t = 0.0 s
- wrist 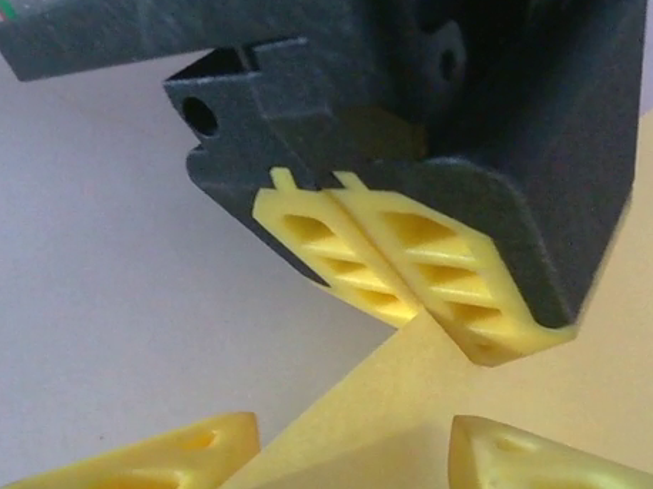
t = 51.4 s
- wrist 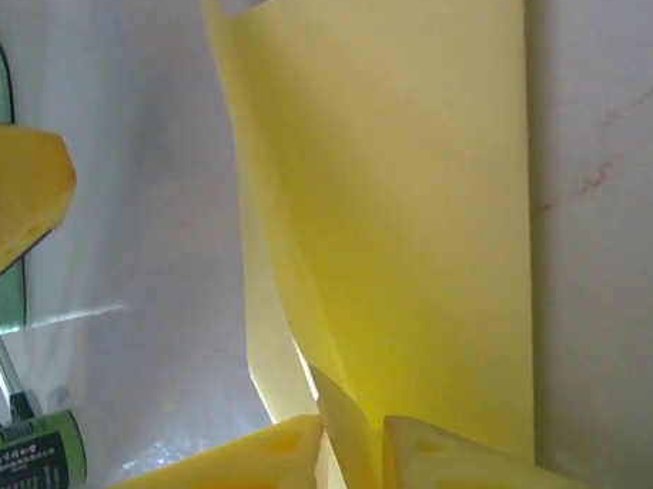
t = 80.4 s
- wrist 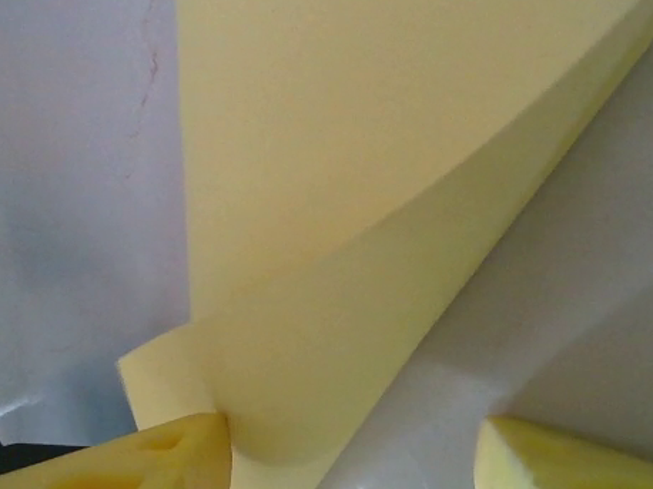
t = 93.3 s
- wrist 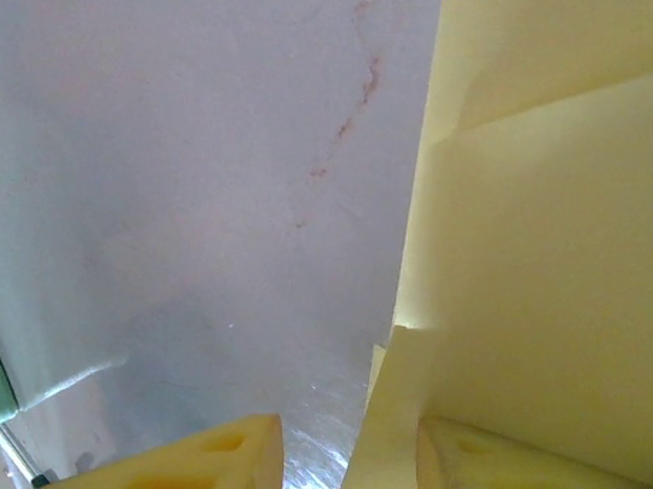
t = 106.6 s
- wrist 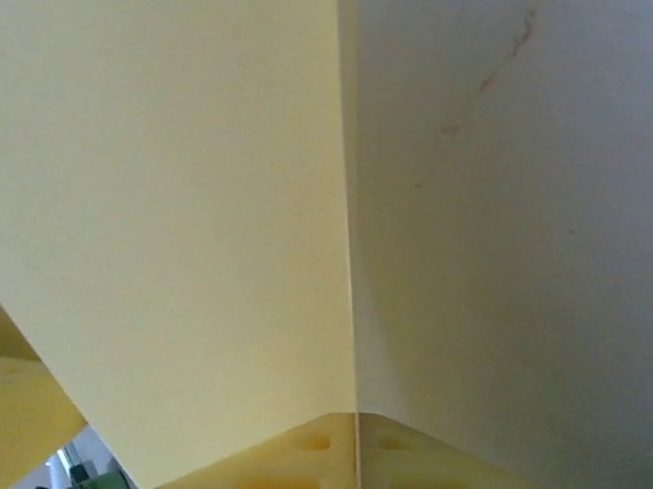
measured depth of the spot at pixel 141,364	13.0 centimeters.
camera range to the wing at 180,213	11.5 centimeters.
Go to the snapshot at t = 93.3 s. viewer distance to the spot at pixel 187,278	13.7 centimeters.
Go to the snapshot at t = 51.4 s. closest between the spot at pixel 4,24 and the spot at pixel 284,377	The spot at pixel 284,377.
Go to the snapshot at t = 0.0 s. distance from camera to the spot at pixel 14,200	13.3 centimeters.
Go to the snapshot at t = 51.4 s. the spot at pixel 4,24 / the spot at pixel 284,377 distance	32.9 centimeters.
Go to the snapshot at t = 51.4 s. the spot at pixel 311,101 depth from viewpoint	12.8 centimeters.
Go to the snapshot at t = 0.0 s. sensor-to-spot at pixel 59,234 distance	13.1 centimeters.
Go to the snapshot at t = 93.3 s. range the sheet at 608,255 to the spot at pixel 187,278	10.1 centimeters.
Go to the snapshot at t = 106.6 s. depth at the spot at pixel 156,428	13.6 centimeters.
